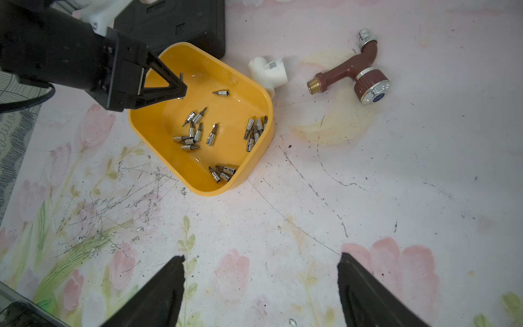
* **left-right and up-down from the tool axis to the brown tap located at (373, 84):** right: 14.3 cm, up: 6.3 cm
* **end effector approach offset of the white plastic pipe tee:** 24.5 cm
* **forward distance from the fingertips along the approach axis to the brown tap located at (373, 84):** 18.6 cm
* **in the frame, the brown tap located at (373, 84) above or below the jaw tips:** above
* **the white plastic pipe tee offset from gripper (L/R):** right: 1.1 cm
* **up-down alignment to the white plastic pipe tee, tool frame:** up: 7.1 cm
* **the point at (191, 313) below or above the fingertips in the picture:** below
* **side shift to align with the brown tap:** right: 14.3 cm
